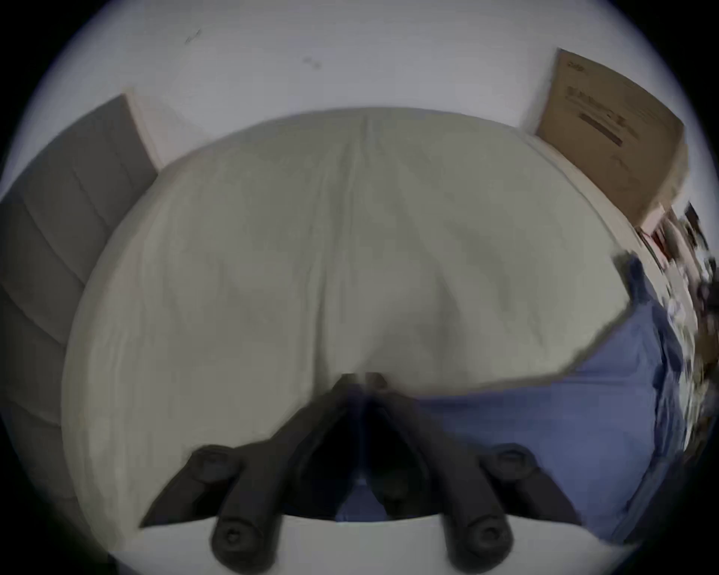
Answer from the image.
How far does the camera sit from the surface at [216, 279]? Answer in m. Format: JSON
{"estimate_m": 0.161}
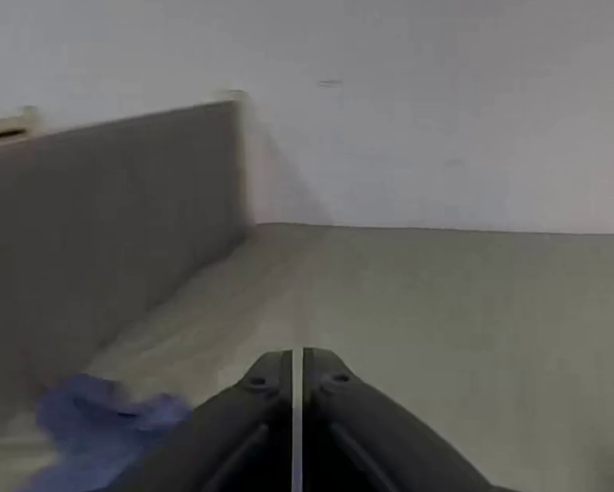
How far does the camera sit from the surface at [290, 34]? Answer in m. Format: JSON
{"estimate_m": 1.087}
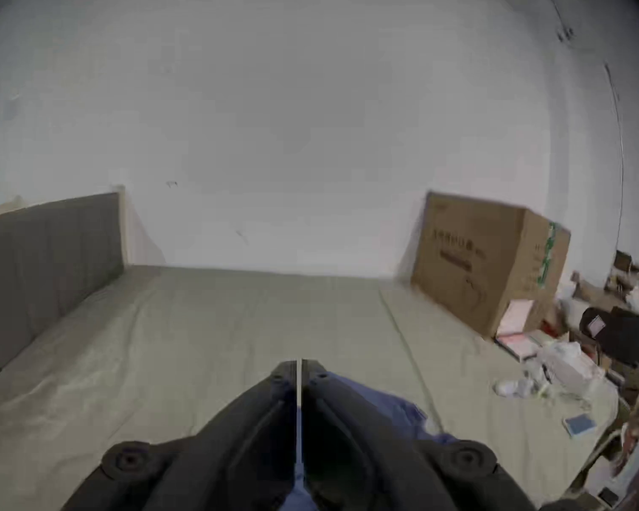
How far does the camera sit from the surface at [108, 222]? Answer in m. Format: JSON
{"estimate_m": 0.744}
